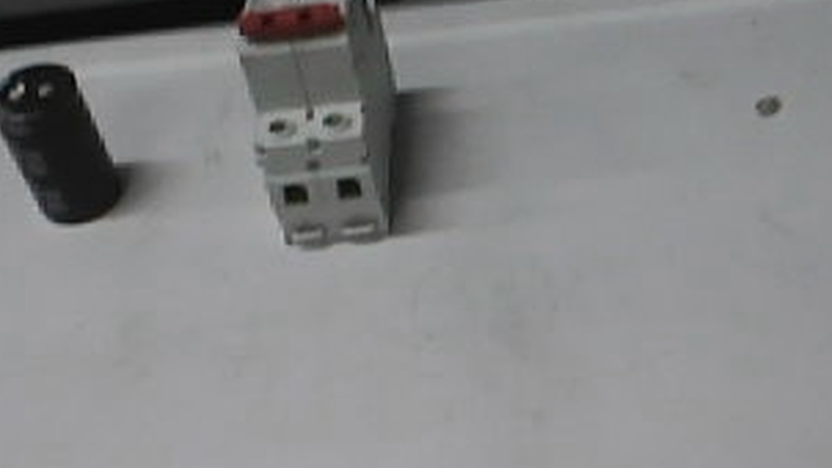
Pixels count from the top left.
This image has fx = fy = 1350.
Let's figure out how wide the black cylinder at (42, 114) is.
1.1 in

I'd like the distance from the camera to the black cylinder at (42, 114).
17.3 in

